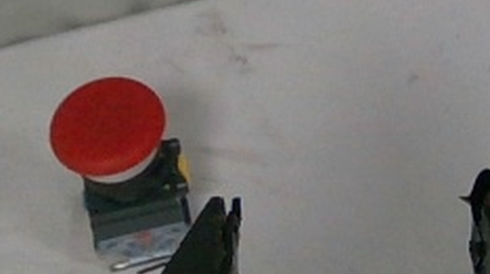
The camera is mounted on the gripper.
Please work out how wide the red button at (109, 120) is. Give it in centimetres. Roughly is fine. 4
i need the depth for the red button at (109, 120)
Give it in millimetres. 270
